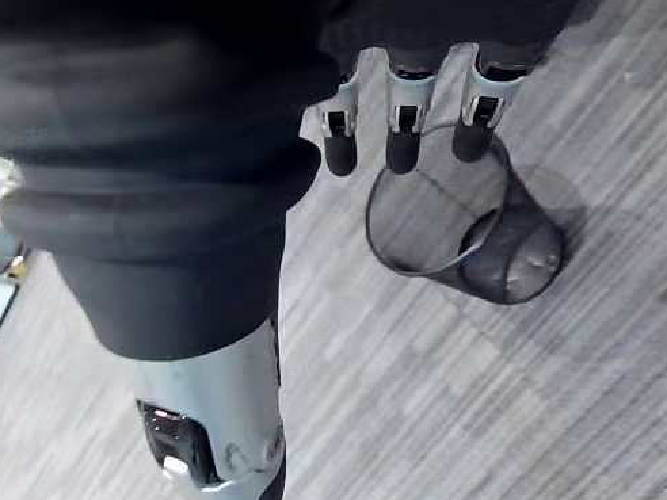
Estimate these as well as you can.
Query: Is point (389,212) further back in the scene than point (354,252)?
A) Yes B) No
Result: B) No
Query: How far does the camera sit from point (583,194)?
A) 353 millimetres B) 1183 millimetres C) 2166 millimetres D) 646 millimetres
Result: D) 646 millimetres
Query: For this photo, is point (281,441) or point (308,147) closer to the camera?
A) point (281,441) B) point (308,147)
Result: B) point (308,147)
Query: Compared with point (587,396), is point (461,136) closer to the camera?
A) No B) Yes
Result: B) Yes
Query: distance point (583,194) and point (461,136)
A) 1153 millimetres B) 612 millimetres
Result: B) 612 millimetres
